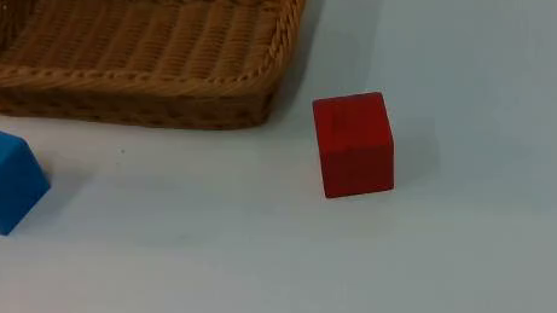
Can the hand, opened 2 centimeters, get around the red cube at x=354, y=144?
No
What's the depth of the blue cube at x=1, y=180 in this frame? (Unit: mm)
It's 482 millimeters away.
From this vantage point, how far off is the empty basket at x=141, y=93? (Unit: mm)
501 millimeters or so.
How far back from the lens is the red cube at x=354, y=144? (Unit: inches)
Maybe 18.6 inches.
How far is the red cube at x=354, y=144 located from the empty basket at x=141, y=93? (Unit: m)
Best guess: 0.151 meters.
